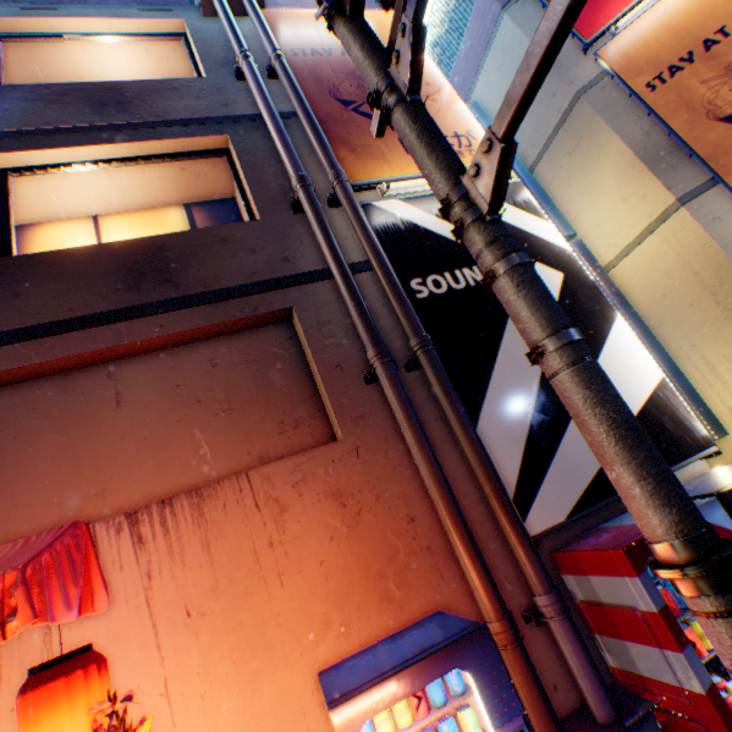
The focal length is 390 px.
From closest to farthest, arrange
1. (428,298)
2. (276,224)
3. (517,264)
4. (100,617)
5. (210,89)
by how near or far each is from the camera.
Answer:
(517,264) < (100,617) < (428,298) < (276,224) < (210,89)

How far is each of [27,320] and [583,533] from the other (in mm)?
5888

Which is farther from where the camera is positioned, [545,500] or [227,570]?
[545,500]

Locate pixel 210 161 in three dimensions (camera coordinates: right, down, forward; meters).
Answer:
(-2.29, -3.00, 5.75)

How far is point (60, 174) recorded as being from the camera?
5.10m

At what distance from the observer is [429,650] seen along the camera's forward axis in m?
2.47

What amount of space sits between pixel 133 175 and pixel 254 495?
16.1 ft

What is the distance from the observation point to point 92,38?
6276 millimetres

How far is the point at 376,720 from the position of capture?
2.36 m

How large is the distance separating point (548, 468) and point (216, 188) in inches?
239

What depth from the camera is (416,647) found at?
2.63 meters

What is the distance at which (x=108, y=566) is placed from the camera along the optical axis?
119 inches

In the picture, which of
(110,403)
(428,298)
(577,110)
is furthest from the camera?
(577,110)

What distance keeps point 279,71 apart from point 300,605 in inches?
275

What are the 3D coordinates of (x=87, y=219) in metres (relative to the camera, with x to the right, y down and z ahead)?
(-4.11, -2.15, 5.69)

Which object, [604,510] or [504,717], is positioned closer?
[504,717]

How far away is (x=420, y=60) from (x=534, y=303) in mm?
1524

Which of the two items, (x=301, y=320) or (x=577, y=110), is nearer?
(x=301, y=320)

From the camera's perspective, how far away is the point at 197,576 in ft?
10.2

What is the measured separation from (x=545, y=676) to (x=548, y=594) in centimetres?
73

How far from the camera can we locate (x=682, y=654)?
2706mm

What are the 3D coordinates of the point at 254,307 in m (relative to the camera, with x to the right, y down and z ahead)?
(-1.25, -0.65, 4.35)

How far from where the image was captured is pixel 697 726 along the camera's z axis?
8.97 ft
